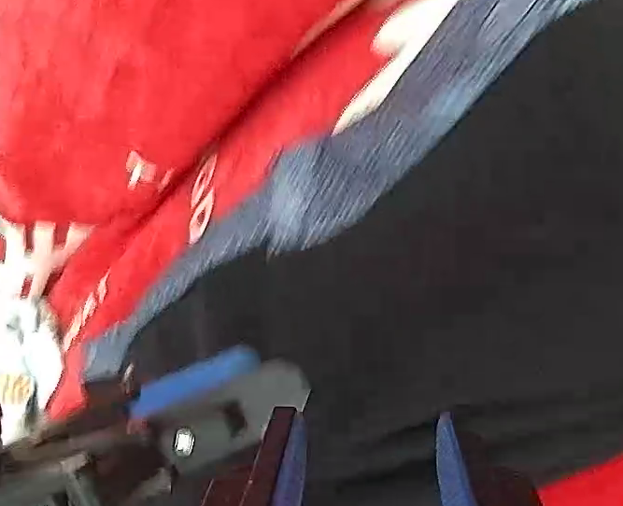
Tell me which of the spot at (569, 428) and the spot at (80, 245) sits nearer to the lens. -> spot at (569, 428)
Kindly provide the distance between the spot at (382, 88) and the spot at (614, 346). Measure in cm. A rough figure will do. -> 19
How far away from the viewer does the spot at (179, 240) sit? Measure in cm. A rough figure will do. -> 46
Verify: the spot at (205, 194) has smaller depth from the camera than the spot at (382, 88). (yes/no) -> no
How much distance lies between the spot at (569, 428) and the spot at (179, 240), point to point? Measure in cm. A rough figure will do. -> 36
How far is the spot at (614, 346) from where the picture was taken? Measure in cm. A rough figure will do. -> 16
